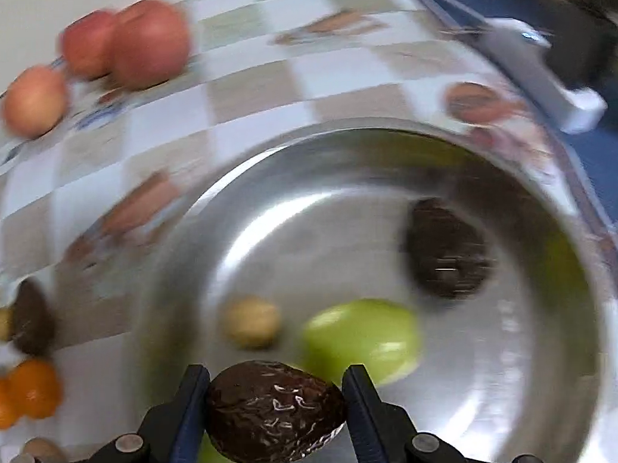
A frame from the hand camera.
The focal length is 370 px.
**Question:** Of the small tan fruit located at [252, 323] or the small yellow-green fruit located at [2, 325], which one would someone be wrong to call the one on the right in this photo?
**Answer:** The small yellow-green fruit.

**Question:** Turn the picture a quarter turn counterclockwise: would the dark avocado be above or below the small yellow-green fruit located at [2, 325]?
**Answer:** Above.

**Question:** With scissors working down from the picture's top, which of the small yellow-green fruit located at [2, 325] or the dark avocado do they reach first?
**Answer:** The small yellow-green fruit.

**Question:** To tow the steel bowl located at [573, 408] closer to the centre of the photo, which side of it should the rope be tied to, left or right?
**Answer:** Left.

